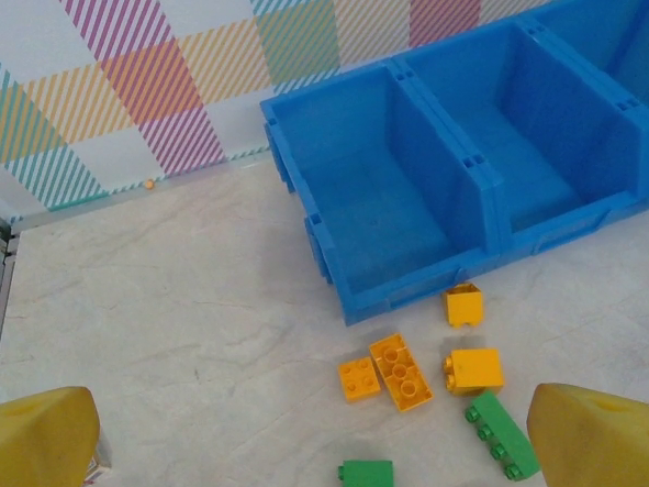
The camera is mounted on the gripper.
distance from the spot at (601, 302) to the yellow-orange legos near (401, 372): 20.4 cm
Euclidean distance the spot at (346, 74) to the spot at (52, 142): 36.4 cm
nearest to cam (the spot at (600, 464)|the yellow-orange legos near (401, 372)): The spot at (600, 464)
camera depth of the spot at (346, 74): 46.5 cm
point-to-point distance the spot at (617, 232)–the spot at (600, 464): 46.0 cm
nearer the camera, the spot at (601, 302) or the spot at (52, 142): The spot at (601, 302)
